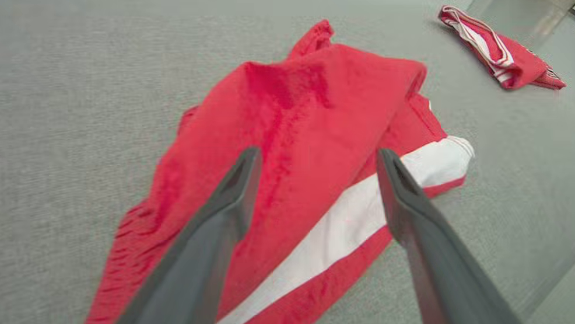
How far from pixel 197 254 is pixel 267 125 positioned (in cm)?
13.0

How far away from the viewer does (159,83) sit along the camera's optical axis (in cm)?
23.9

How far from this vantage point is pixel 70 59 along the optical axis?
9.26 inches

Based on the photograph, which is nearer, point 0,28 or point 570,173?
point 0,28

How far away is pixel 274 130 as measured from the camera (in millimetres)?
193

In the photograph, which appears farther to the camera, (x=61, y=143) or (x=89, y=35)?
(x=89, y=35)

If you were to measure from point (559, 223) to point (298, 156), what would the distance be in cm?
30.7

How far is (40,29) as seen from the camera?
251mm

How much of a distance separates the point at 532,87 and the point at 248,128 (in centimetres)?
51.3

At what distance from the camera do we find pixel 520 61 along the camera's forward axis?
42.1 centimetres

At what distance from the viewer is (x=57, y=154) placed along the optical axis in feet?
0.615

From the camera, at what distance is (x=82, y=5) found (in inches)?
11.26

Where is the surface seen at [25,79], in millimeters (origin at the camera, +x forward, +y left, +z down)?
(215, 197, -62)

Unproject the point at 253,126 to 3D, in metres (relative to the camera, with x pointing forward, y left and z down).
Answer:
(0.184, 0.021, -0.023)

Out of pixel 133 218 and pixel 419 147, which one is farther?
pixel 419 147

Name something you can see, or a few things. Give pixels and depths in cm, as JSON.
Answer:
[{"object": "garment", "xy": [310, 115], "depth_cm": 19.8}]

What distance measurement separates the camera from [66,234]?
165mm

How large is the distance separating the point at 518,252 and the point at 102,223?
0.329 metres
